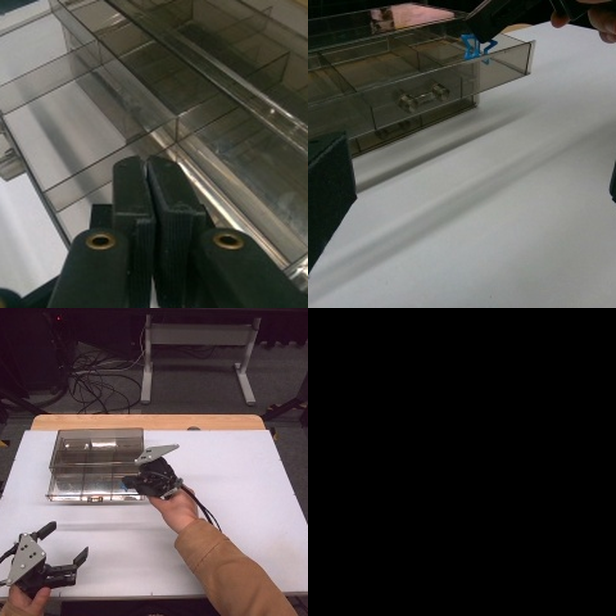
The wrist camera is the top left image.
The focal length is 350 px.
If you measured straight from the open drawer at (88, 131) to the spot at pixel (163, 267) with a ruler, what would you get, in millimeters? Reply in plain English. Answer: Going straight from the open drawer at (88, 131) to the spot at pixel (163, 267) covers 202 mm.
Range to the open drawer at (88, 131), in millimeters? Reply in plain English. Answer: The distance between the lens and the open drawer at (88, 131) is 267 mm.
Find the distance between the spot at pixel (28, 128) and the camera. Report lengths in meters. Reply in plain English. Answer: In this image, the depth of the spot at pixel (28, 128) is roughly 0.268 m.
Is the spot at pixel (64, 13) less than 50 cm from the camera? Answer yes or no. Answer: yes
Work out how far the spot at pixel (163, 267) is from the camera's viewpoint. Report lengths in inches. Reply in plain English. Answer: Along the camera's viewing axis, the spot at pixel (163, 267) is 3.0 in out.
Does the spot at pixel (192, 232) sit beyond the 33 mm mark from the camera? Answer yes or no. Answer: yes
